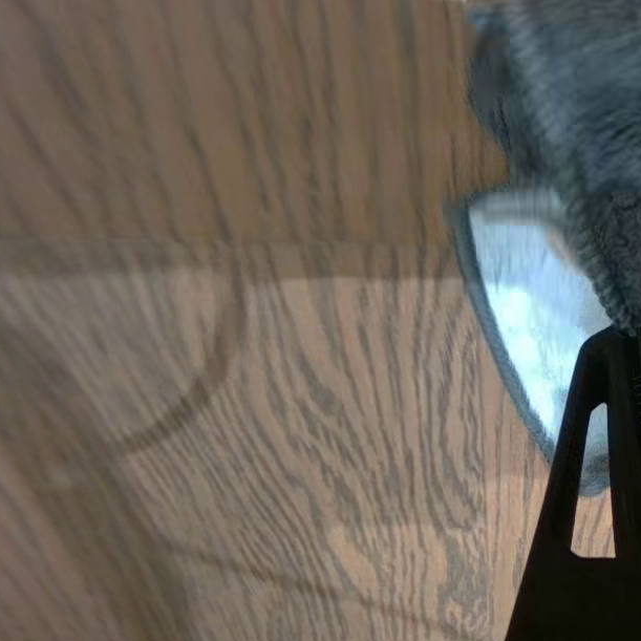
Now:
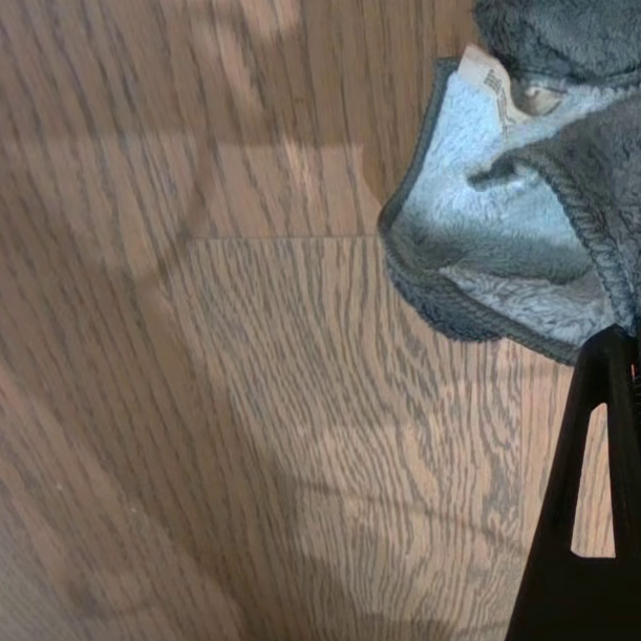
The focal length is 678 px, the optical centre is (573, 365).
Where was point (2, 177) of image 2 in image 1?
out of view
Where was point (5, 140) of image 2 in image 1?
out of view
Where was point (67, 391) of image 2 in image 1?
out of view
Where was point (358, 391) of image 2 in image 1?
[250, 459]
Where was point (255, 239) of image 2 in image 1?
[58, 244]
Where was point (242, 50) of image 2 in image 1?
out of view
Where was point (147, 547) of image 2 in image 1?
out of view
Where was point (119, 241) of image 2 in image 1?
out of view
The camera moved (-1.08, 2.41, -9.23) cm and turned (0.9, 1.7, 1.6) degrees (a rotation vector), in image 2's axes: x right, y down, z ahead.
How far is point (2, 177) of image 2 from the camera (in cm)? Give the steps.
Match in image 1: out of view, so can't triangulate
Depth ≈ 22.5 cm
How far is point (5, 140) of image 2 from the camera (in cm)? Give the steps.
Match in image 1: out of view, so can't triangulate
Depth ≈ 21.9 cm
